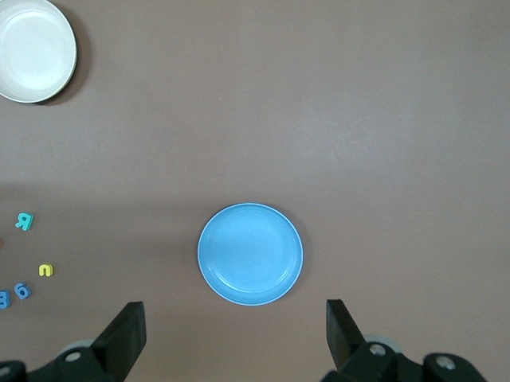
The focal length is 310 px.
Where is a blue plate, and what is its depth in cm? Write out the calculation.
Pixel: (250, 248)
Edge pixels: (198, 254), (302, 254)
Size in the image = 302 - 198 = 104 px
Actual size ~ 19.6 cm
Distance = focal length * actual size / size in the image = 310 * 19.6 / 104 = 58.4 cm
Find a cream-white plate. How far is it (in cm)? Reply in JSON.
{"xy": [37, 43], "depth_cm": 59.2}
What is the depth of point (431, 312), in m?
0.582
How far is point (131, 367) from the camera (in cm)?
13.0
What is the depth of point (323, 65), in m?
0.561
